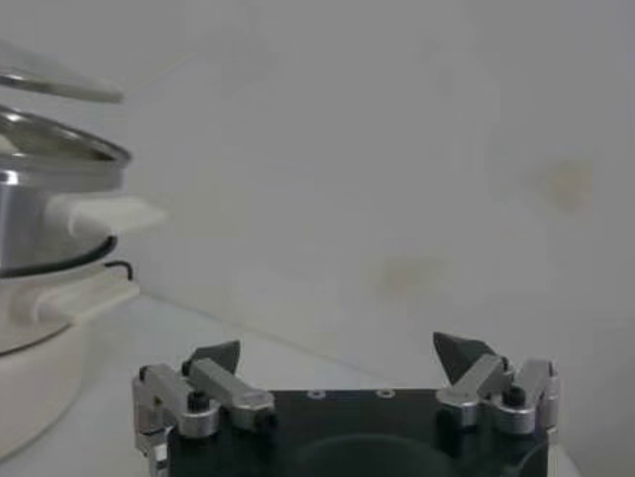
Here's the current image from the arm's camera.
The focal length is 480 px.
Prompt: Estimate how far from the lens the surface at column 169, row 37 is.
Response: 62.6 centimetres

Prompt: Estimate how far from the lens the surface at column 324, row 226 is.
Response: 62.1 centimetres

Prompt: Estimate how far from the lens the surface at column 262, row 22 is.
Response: 59.5 centimetres

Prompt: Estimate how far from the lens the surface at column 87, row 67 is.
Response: 65.0 centimetres

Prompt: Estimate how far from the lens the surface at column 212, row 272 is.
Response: 65.9 centimetres

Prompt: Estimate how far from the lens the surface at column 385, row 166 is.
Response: 59.6 centimetres

